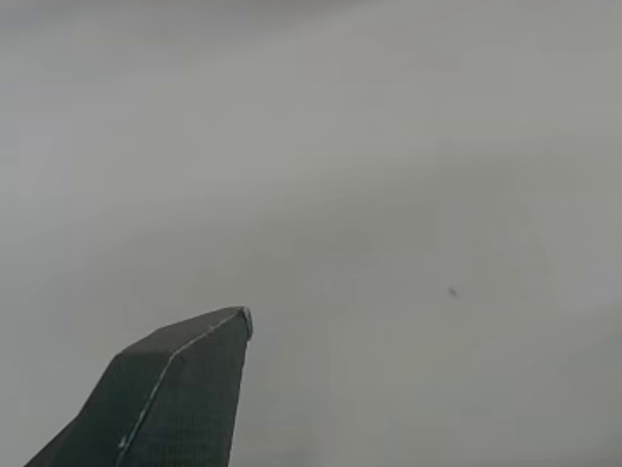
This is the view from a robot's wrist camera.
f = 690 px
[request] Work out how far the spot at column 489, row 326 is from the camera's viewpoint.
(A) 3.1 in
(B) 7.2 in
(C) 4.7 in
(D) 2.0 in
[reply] C
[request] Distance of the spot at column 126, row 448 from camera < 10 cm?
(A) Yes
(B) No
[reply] A
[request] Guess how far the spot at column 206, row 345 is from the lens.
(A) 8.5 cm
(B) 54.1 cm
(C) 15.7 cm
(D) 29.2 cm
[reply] A
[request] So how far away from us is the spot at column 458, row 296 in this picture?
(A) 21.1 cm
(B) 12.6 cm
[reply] B
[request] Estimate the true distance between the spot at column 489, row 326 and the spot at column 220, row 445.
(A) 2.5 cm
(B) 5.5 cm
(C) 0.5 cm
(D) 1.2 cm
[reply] B
